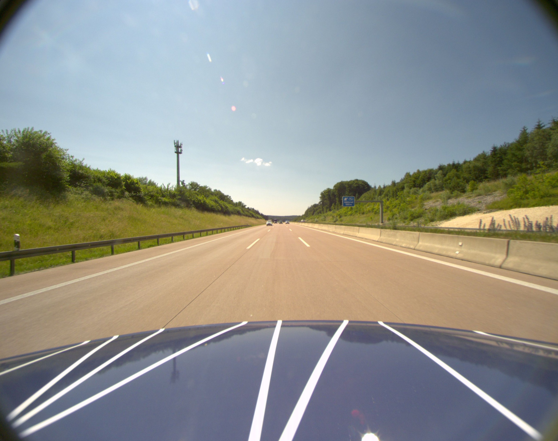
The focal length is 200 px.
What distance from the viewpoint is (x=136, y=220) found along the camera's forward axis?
21.1 metres

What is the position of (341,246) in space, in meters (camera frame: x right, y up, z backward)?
(3.63, -1.42, -11.57)

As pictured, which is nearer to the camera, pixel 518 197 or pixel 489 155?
pixel 518 197

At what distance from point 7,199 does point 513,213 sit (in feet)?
173

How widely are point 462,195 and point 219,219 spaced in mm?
58694

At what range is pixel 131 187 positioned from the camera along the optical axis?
27638 millimetres

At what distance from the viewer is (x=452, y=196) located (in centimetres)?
4986

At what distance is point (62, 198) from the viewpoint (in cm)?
1661

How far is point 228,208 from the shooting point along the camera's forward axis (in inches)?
2931

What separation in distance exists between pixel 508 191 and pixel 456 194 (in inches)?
555

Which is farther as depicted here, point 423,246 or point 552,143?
point 552,143

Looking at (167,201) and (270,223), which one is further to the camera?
(270,223)

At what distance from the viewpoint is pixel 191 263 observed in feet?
26.6

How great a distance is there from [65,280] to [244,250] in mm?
6869

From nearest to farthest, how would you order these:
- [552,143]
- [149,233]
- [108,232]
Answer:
1. [108,232]
2. [149,233]
3. [552,143]

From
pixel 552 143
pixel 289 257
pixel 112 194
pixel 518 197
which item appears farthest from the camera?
pixel 552 143

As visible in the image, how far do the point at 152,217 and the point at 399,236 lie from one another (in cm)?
2621

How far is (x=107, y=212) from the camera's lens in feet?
61.6

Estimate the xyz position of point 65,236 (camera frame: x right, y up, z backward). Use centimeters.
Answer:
(-1332, -87, -1216)

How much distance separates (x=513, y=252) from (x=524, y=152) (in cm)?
7325

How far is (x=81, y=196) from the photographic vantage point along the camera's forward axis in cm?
1900

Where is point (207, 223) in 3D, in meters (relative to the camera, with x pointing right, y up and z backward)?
(-14.14, -0.09, -38.32)

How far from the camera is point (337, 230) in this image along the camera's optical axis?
22.1 meters
